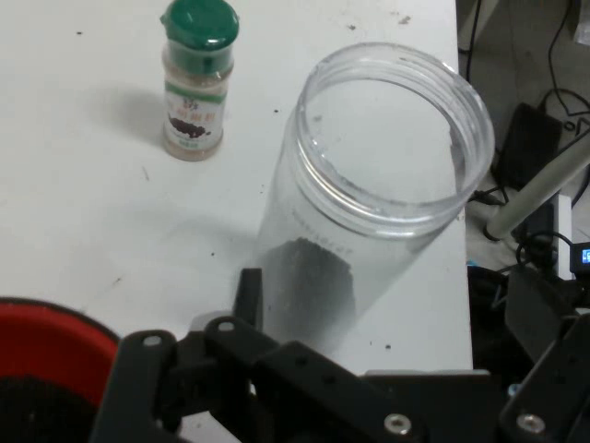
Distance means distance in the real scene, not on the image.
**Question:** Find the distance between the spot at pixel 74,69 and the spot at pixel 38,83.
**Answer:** 0.025 m

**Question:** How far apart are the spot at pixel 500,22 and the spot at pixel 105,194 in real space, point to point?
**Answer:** 1.187 m

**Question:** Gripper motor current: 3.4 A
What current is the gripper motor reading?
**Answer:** The gripper motor current reads 3.4 A.

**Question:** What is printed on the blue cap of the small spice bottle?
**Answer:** The cap is green, not blue, and no print is visible on it.

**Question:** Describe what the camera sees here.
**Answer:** A white table holds a clear, open plastic container and a small seasoning bottle, with part of a red bowl holding something dark at the left edge. Black gripper parts cover the bottom of the view. Beyond the table's right edge, cables and dark equipment lie on the floor.

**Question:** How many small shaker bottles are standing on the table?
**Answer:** Just one.

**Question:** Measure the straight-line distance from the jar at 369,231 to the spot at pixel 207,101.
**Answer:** 0.167 m

